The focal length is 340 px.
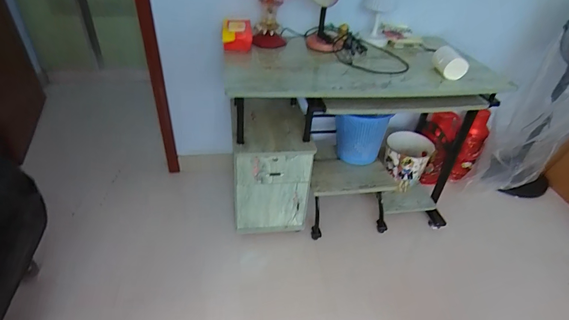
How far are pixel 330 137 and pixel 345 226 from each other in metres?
0.437

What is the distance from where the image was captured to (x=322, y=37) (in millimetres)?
1413

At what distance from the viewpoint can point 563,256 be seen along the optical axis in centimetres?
148.3

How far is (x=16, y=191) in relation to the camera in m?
1.024

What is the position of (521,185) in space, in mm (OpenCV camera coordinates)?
(1236, 130, 1773)

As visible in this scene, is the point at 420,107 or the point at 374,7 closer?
the point at 420,107

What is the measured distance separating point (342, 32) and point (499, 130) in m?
0.974

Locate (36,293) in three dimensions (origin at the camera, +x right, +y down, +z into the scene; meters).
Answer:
(-0.910, 0.489, 1.249)

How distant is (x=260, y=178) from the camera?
4.225 ft

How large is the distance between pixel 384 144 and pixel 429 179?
35.1cm

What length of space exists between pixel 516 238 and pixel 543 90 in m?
0.686

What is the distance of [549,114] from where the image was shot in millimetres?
1593

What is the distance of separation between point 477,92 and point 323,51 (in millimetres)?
576

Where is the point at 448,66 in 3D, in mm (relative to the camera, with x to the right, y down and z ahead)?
(566, -322, 1173)

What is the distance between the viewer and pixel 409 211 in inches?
63.22

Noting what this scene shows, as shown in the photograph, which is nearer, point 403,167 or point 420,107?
point 420,107

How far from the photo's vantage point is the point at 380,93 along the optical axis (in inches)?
44.41

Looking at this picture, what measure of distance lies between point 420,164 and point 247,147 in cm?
80.8

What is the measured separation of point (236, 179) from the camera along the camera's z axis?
51.46 inches

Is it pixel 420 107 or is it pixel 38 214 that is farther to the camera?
pixel 420 107

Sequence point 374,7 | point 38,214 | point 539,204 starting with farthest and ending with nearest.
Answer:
point 539,204, point 374,7, point 38,214

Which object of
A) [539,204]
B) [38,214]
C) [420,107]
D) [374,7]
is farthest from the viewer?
[539,204]

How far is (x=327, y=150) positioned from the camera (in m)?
1.618
